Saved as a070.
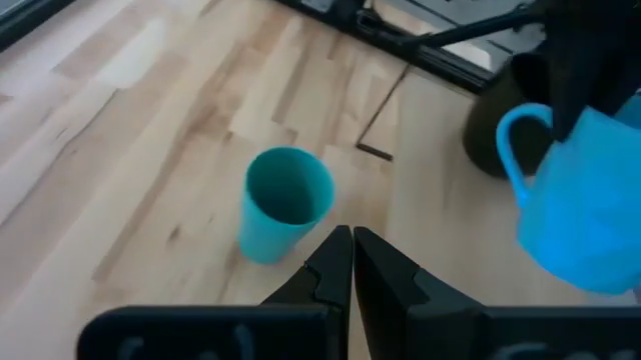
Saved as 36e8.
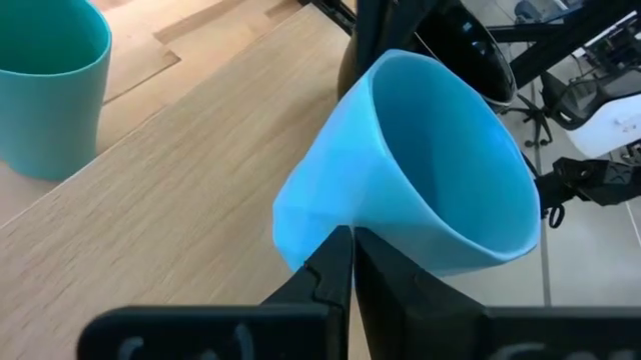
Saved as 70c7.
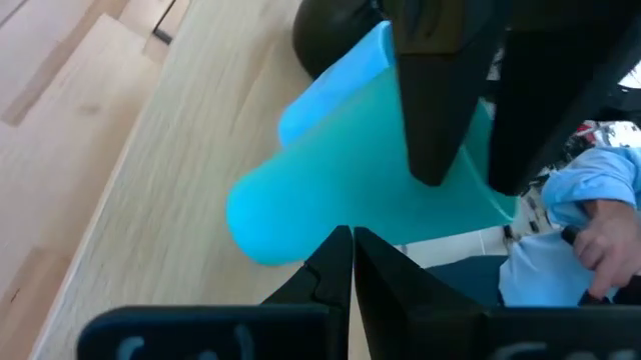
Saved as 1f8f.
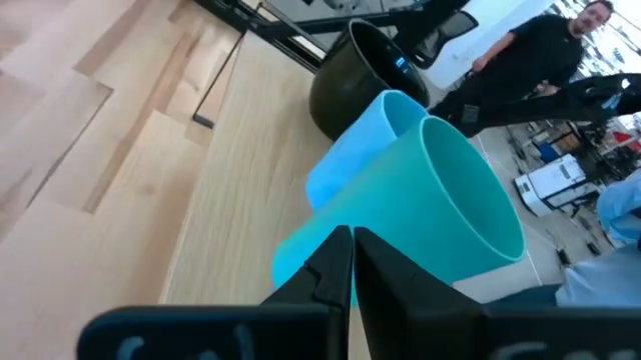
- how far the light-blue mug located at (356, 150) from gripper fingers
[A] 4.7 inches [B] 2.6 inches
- A
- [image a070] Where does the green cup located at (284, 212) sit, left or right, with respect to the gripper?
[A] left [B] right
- A
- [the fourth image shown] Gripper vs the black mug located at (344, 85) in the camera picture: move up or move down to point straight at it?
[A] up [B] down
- A
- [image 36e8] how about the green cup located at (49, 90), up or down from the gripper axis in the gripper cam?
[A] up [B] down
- A
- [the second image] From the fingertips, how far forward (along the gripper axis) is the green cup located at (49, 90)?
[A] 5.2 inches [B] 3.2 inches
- B
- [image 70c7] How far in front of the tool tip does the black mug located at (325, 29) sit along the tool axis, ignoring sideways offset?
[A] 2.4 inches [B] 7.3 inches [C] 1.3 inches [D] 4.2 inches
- B
